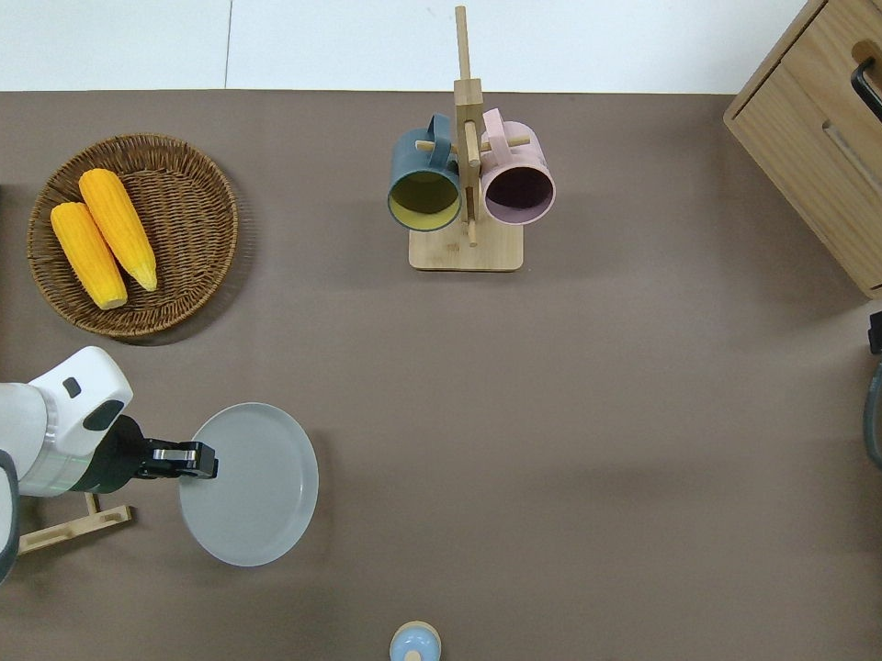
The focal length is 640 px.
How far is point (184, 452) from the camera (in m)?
0.616
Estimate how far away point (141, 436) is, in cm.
59.5
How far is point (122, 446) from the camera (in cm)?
57.0
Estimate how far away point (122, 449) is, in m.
0.571
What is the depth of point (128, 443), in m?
0.577
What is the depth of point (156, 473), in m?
0.625
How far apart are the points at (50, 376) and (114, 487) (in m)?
0.115
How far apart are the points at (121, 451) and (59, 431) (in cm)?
6.9
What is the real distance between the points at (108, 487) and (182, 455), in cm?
6.5
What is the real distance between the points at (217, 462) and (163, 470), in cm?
7.5
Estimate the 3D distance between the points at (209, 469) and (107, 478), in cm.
13.4
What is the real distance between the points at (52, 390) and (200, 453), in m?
0.145
